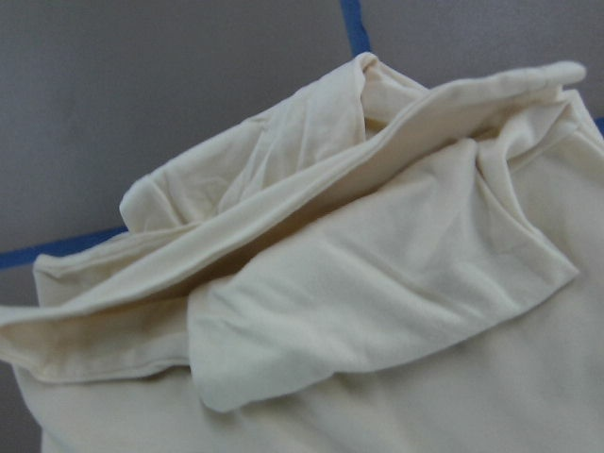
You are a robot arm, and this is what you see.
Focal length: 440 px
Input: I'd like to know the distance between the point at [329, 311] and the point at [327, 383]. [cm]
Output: 3.3cm
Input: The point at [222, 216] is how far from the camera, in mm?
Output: 203mm
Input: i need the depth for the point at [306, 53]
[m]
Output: 0.228m
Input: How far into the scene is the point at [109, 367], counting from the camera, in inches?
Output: 7.9in
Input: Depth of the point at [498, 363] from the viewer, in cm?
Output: 17.6cm
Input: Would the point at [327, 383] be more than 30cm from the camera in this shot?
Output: No
